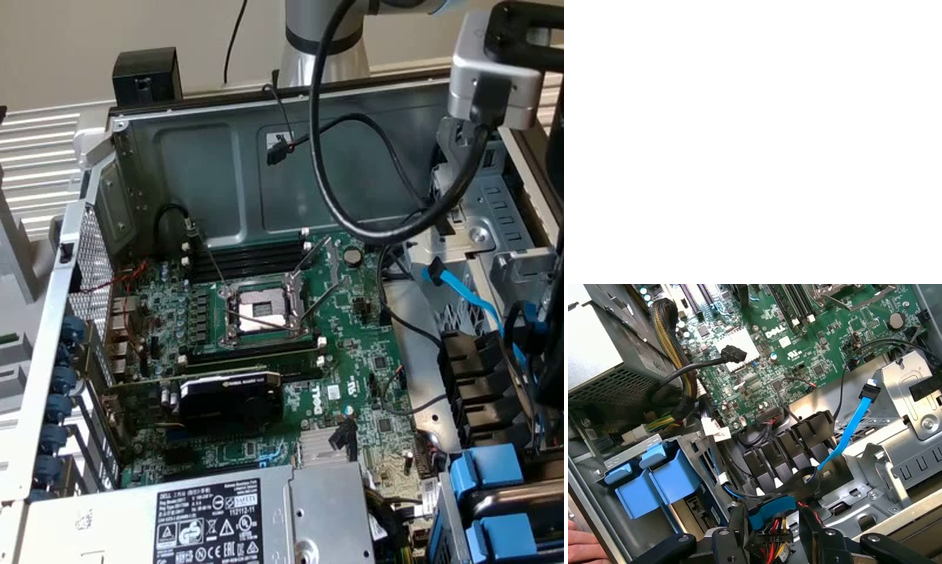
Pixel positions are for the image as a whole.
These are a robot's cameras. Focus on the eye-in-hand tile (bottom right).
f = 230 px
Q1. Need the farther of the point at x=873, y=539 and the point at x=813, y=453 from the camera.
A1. point at x=813, y=453

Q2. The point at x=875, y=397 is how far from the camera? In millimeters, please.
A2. 199

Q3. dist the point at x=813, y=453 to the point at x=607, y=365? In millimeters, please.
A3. 188

